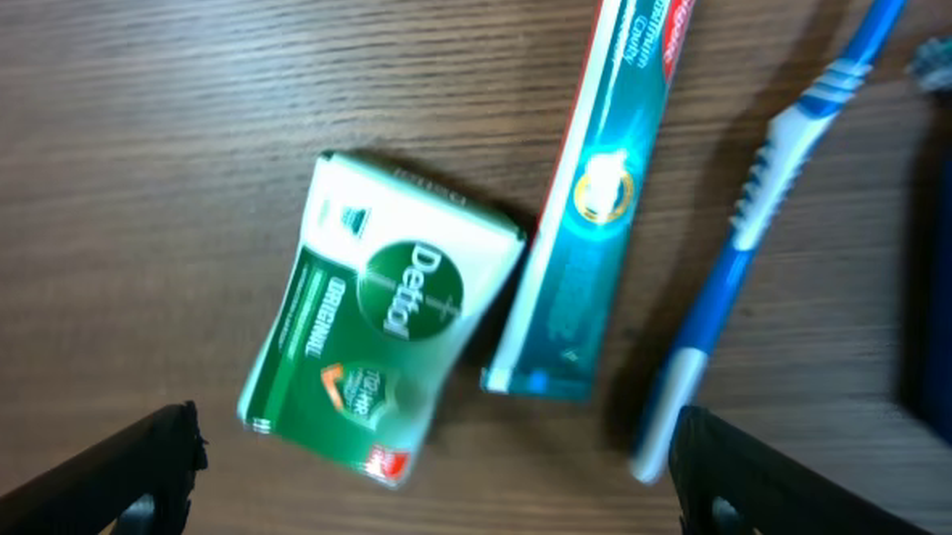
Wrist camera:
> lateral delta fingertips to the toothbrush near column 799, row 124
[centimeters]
Right: 9.2cm.
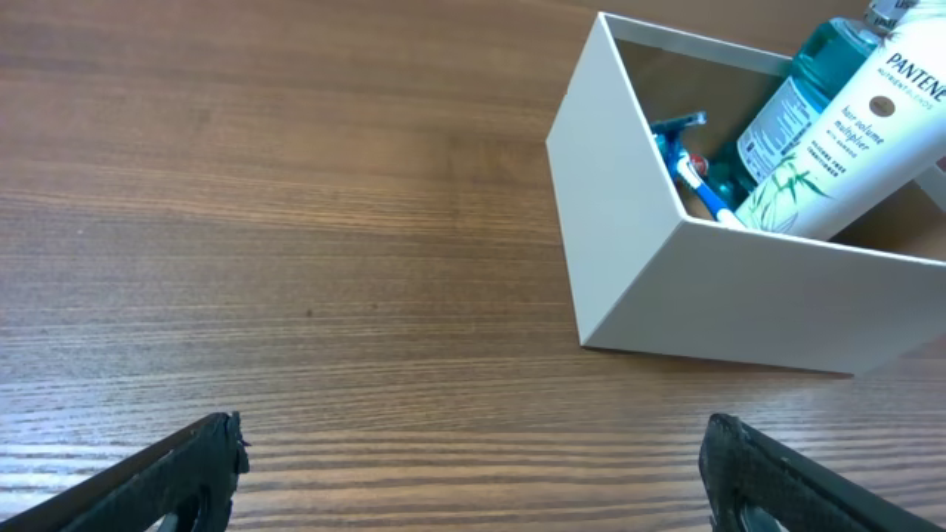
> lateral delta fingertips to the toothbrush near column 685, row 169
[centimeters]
Right: 13.2cm.
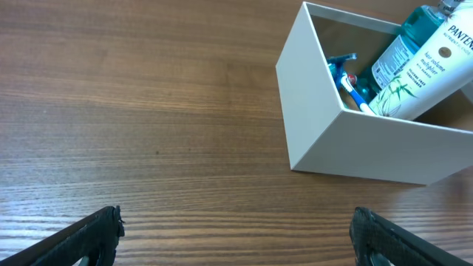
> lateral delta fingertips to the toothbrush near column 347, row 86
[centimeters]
Right: 13.3cm.
